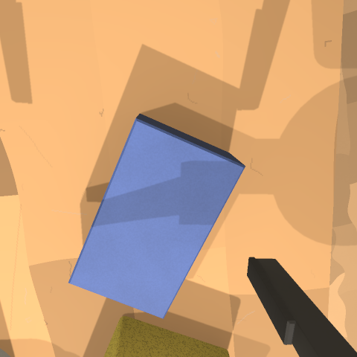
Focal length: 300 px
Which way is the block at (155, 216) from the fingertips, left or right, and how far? right: 1.3 centimeters
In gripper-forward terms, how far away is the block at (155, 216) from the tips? 2.3 centimeters
